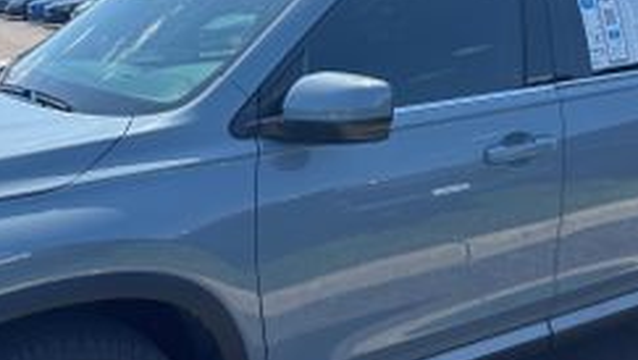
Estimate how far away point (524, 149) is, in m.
2.13
